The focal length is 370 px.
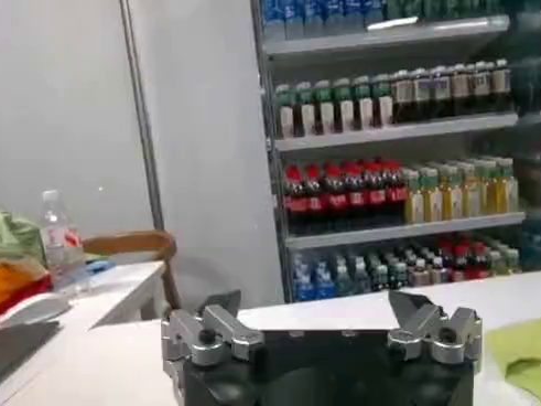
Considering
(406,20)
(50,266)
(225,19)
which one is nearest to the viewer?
(50,266)

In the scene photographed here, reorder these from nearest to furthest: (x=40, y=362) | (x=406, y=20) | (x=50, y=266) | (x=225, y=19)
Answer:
(x=40, y=362) < (x=50, y=266) < (x=406, y=20) < (x=225, y=19)

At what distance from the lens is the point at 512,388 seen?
33.0 cm

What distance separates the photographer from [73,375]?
0.48 metres

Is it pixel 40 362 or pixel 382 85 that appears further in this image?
pixel 382 85

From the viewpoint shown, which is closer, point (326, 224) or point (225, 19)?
point (326, 224)

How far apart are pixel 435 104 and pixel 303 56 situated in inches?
20.55

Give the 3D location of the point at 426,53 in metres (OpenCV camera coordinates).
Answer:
(0.652, -0.621, 1.472)

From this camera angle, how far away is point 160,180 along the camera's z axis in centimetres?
190.5

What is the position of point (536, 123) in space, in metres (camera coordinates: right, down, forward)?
(0.919, -0.277, 1.194)

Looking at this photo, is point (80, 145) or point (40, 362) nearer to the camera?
point (40, 362)

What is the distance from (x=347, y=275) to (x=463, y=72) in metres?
0.85

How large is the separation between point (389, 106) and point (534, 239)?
2.387 feet

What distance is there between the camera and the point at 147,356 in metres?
0.50

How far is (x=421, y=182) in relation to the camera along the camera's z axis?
4.297 feet

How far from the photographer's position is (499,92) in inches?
50.31

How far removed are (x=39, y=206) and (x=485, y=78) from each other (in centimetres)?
215.1

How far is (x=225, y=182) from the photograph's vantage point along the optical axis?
1.88m

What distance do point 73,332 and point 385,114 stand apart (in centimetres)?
113.8

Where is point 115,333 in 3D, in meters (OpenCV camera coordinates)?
(-0.243, 0.205, 0.582)

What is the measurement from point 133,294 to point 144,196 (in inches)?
47.34

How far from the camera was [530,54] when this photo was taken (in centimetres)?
117.7

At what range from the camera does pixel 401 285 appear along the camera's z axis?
1332mm
